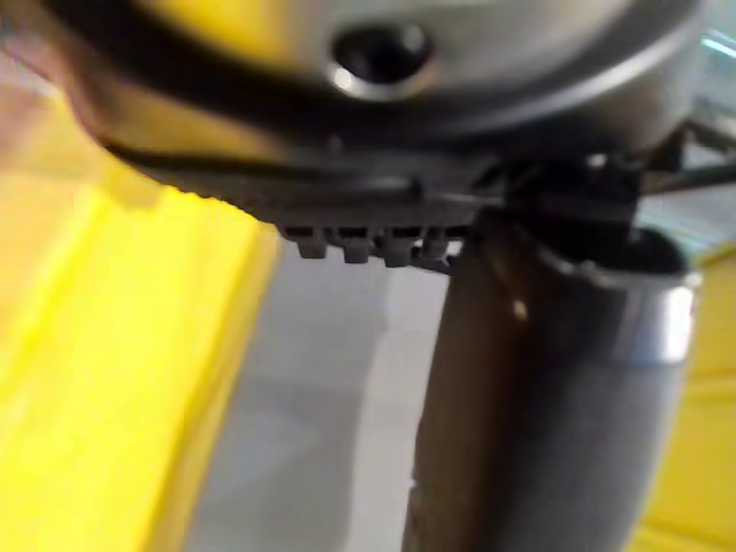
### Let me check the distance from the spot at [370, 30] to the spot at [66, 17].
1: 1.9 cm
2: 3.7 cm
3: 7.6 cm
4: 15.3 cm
2

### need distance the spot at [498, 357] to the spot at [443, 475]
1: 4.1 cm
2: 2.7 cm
2

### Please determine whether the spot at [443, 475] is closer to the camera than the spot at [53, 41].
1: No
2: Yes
1

